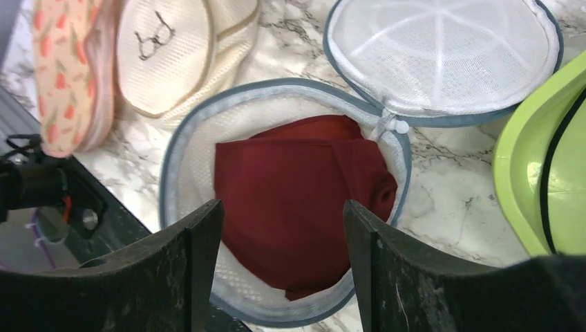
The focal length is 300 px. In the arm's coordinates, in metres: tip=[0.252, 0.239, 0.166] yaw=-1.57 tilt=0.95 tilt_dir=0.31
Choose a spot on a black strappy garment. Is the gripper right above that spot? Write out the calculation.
Black strappy garment: at (544, 183)
Going straight down, the gripper lands at: (322, 195)
Gap right in the picture ≈ 0.153 m
Gap up in the picture ≈ 0.006 m
Picture right, in the arm's axes = (cos(yaw), sin(yaw)) = (cos(-1.57), sin(-1.57)) = (0.001, -1.000)
Picture up, in the arm's axes = (-sin(yaw), cos(yaw)) = (1.000, 0.001)
Move = gap right × picture right + gap up × picture up = 0.153 × (0.001, -1.000) + 0.006 × (1.000, 0.001) = (0.006, -0.153) m
Goal = tip + move = (0.252, 0.239) + (0.006, -0.153) = (0.258, 0.086) m
Distance to move = √(0.006² + (-0.153)²) = 0.153 m
Lined up (within 0.02 m)? 0.153 ≥ 0.02, so no
